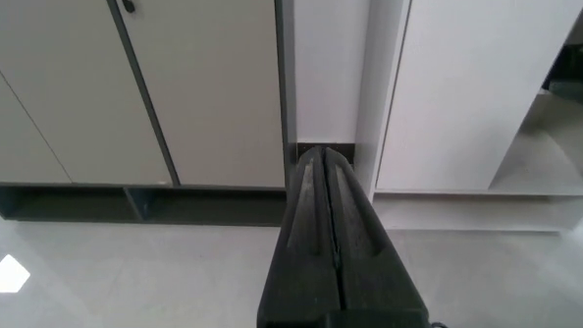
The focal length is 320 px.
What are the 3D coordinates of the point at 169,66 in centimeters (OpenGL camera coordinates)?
(-20.2, 16.1, -54.0)

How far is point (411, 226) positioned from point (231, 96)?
1.670ft

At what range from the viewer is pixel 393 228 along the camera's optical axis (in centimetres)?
76.6

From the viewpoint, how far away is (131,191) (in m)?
0.73

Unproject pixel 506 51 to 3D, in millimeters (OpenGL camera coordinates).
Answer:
(335, 175, -500)

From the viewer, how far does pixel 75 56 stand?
543 millimetres

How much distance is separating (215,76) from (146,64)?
114 millimetres

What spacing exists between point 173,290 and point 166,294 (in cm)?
1.5

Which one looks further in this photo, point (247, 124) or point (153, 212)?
point (153, 212)

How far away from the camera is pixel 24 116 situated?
62.4cm

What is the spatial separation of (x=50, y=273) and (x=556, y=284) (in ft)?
3.61

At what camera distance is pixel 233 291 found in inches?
26.30

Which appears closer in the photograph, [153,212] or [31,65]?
[31,65]

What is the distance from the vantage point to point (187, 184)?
701 mm

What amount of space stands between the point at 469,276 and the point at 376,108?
417 mm

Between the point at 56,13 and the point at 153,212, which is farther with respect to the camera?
the point at 153,212

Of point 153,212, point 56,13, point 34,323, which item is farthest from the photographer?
point 153,212

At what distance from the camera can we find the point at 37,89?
587 mm

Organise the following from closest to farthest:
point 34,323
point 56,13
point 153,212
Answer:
point 56,13, point 34,323, point 153,212

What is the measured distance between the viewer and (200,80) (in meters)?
0.55

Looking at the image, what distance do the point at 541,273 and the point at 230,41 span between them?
0.79 m

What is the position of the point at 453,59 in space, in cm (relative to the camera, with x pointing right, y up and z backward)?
(25.6, 16.5, -51.0)

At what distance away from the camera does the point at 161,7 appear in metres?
0.49
